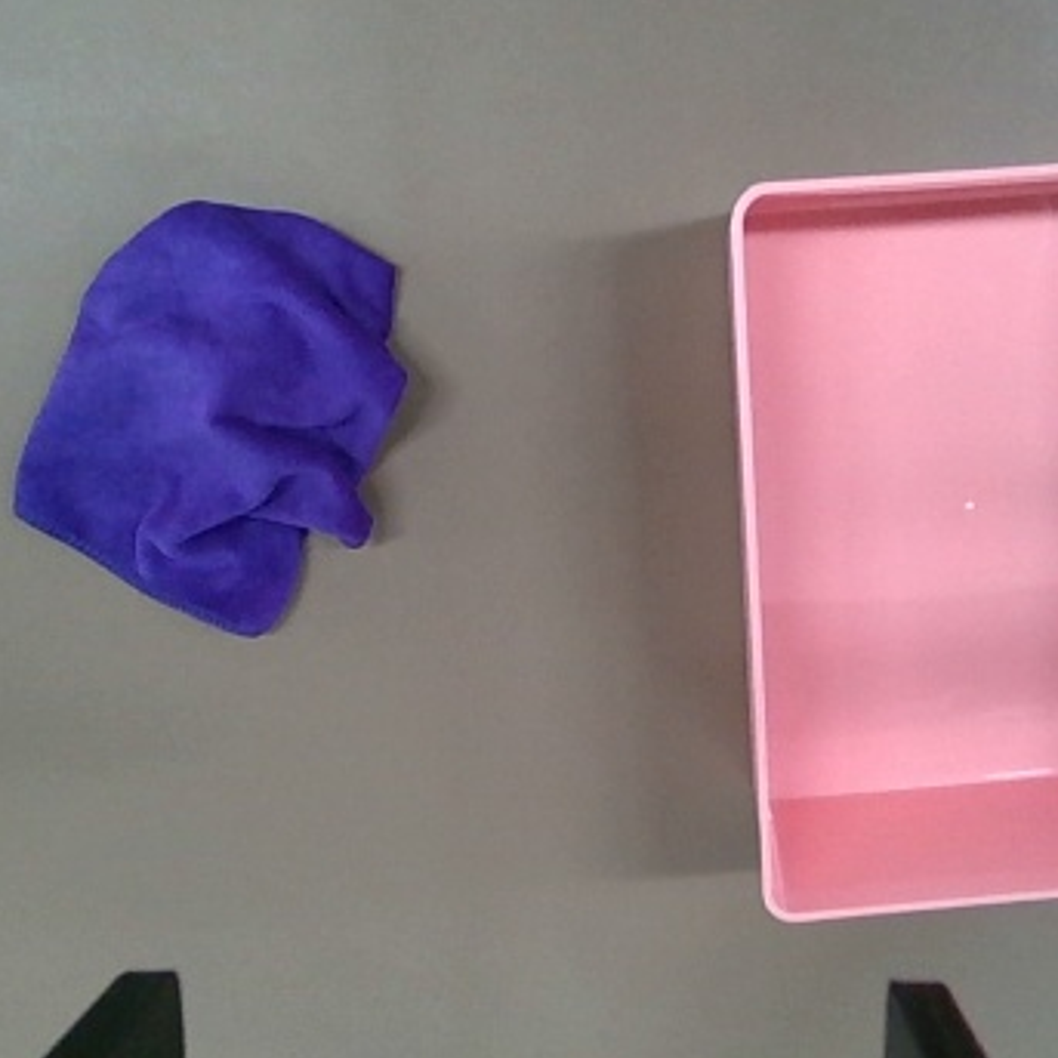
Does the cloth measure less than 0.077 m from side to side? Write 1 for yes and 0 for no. 0
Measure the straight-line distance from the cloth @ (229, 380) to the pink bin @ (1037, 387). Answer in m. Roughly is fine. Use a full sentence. The distance of the cloth @ (229, 380) from the pink bin @ (1037, 387) is about 0.38 m.
